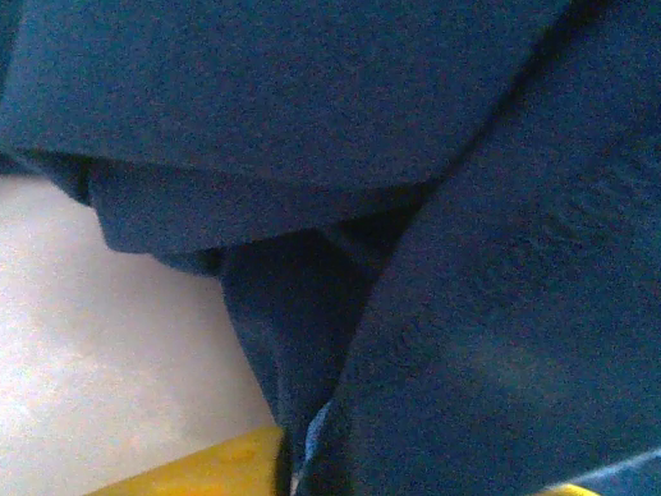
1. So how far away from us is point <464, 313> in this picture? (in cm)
roughly 5.4 cm
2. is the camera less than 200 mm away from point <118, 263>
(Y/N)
Y
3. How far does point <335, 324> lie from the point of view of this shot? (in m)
roughly 0.100 m
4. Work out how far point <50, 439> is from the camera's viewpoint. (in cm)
roughly 10.3 cm
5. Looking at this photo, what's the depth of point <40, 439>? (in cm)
roughly 10.2 cm
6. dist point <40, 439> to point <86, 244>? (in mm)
roughly 44 mm
